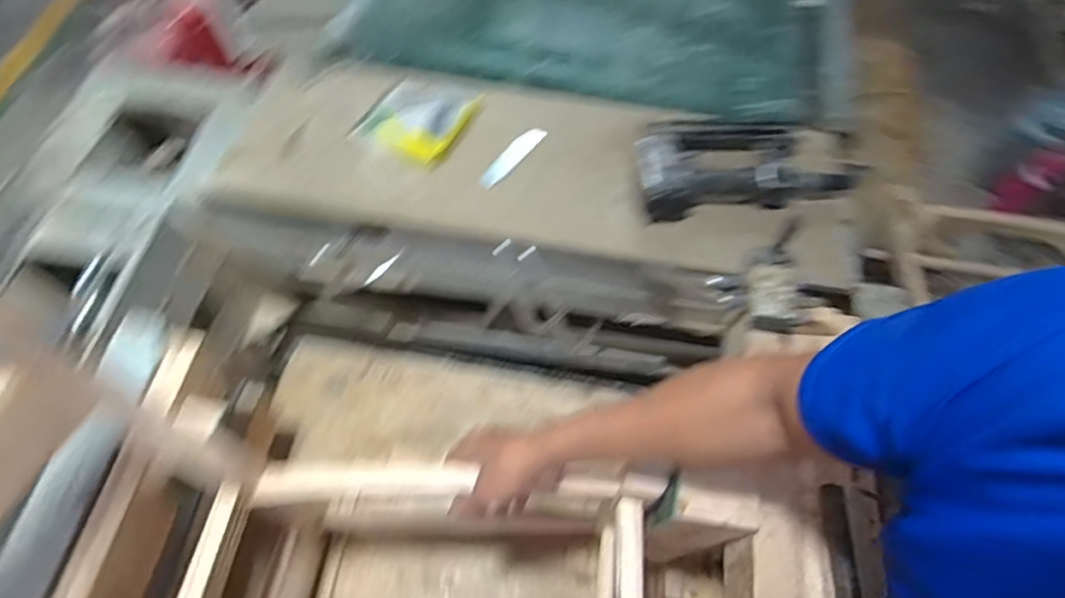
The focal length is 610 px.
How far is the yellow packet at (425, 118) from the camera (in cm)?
86.8
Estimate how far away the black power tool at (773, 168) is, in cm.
81.6
